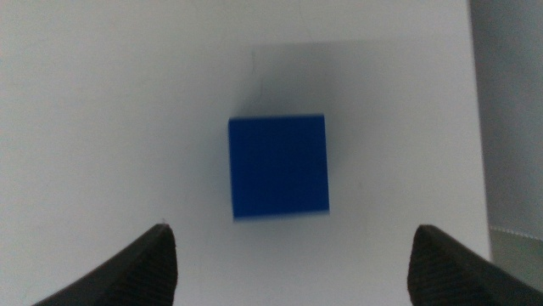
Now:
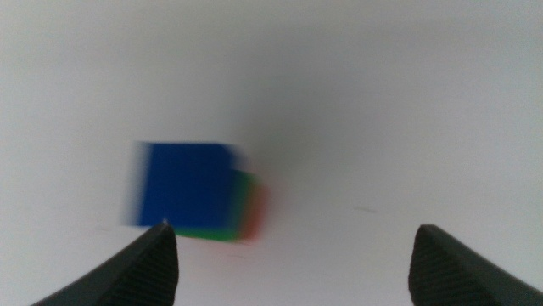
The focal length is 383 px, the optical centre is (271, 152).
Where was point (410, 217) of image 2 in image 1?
[30, 280]
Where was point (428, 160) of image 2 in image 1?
[57, 187]
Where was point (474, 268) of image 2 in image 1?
on the gripper
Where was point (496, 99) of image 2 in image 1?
[169, 80]
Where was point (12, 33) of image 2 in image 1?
out of view
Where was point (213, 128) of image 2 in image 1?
out of view
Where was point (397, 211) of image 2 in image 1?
[9, 273]
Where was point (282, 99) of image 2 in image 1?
out of view
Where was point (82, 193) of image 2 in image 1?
out of view
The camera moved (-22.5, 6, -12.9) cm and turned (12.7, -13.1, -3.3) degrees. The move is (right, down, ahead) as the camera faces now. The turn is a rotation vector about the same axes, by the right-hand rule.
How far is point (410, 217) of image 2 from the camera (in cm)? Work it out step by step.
Match in image 1: (30, 280)
Lens distortion: small
Without the rotation = (30, 280) rotated by (-12.7, 13.1, 3.3) degrees = (114, 350)
Shift in x = 114 - 410 = -296 px
Pixels from centre = 114 - 271 = -157 px
Depth = (focal length * move right - pixels from centre * move ahead) / shift = (383 * (-22.5) - (-157) * (-12.9)) / (-296) = (-8617.5 - 2025.3) / (-296) = -10642.8 / (-296) = 36.0 cm
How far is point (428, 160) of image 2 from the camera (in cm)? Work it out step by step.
Match in image 1: (57, 187)
Lens distortion: small
Without the rotation = (57, 187) rotated by (-12.7, 13.1, 3.3) degrees = (151, 259)
Shift in x = 151 - 428 = -277 px
Pixels from centre = 151 - 271 = -120 px
Depth = (focal length * move right - pixels from centre * move ahead) / shift = (383 * (-22.5) - (-120) * (-12.9)) / (-277) = (-8617.5 - 1548) / (-277) = -10165.5 / (-277) = 36.7 cm
